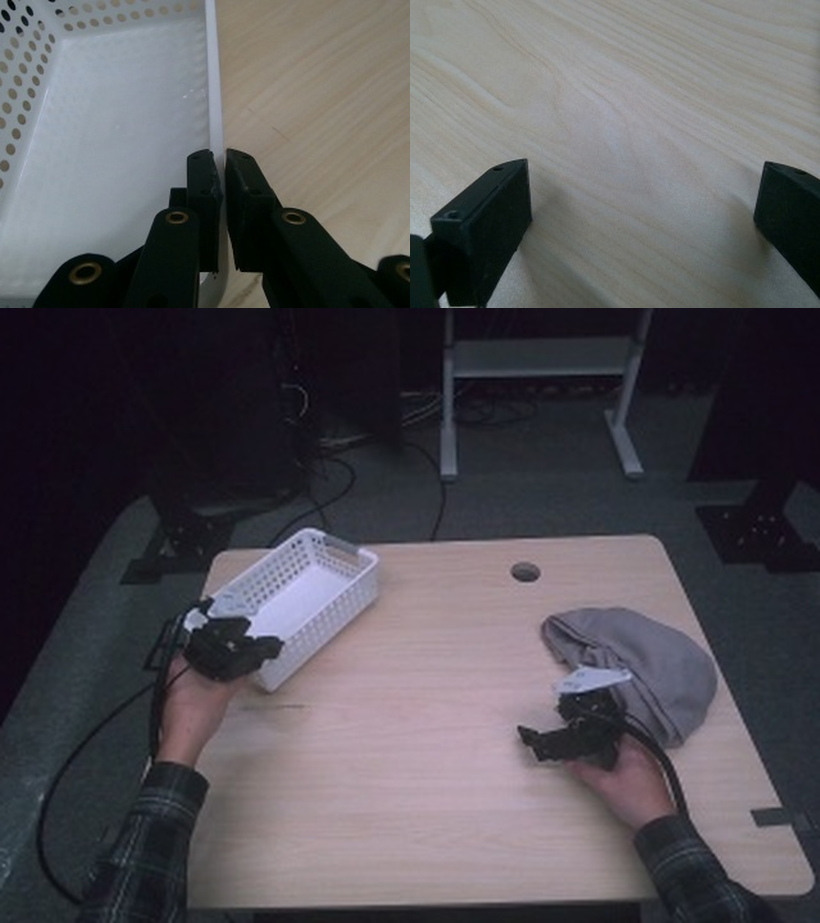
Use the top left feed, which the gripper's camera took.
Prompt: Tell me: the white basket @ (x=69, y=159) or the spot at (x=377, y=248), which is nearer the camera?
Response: The spot at (x=377, y=248)

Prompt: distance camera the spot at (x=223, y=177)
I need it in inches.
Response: 4.1 in

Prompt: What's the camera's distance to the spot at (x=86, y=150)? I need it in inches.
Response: 8.7 in

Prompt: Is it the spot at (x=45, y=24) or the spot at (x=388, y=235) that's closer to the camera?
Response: The spot at (x=388, y=235)

